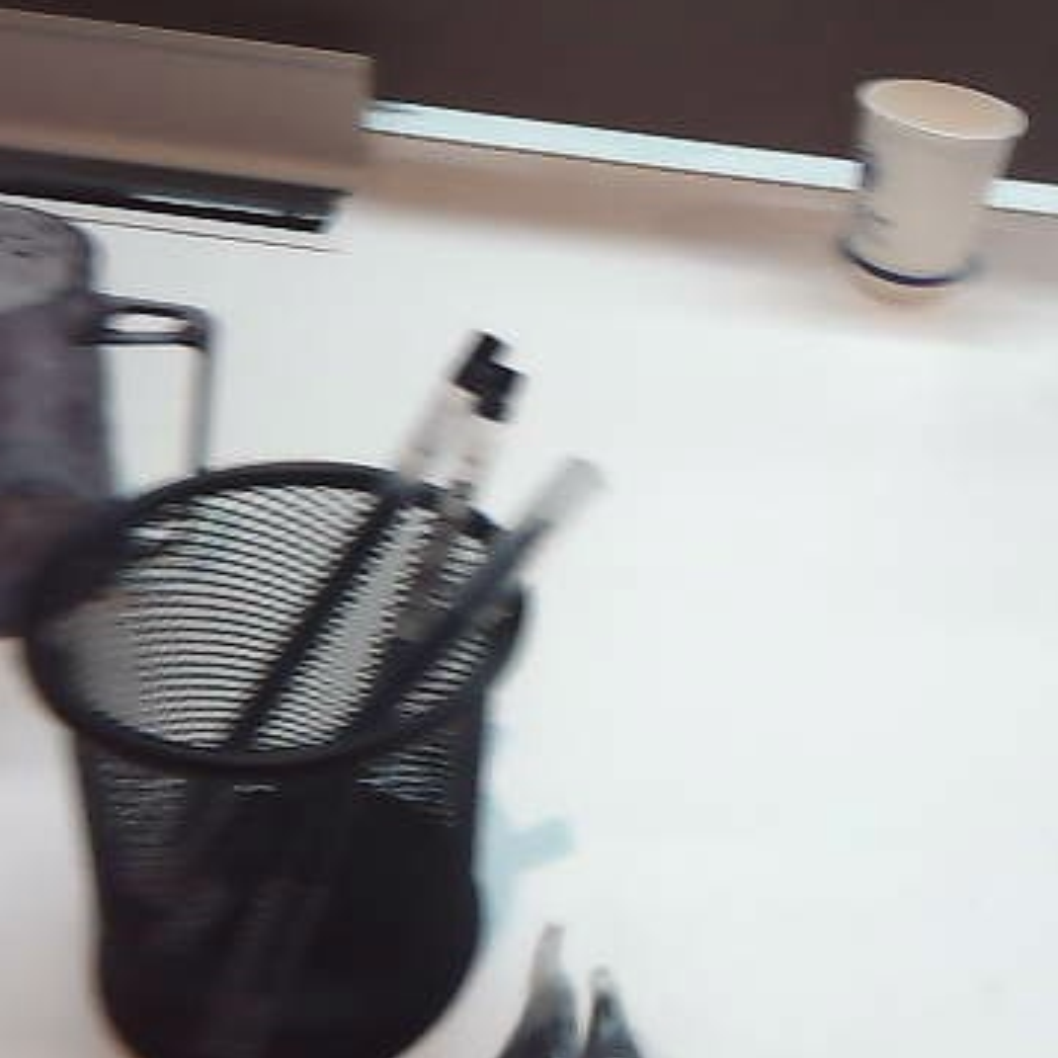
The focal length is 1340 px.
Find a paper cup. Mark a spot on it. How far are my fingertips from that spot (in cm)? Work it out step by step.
Where the fingertips would meet: pixel (575, 1014), depth ≈ 9.6 cm
Paper cup: pixel (932, 140), depth ≈ 57.9 cm
Forward = object depth − fingertip depth = 57.9 − 9.6 = 48.3 cm
Right of the fingertips ≈ 10.8 cm
Down from the fingertips ≈ -18.7 cm
Total distance = √(forward² + right² + down²) = √(48.3² + 10.8² + (-18.7)²) = 52.9 cm
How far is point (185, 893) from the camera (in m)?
0.241
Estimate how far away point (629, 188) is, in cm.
71.0
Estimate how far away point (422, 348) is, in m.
0.538
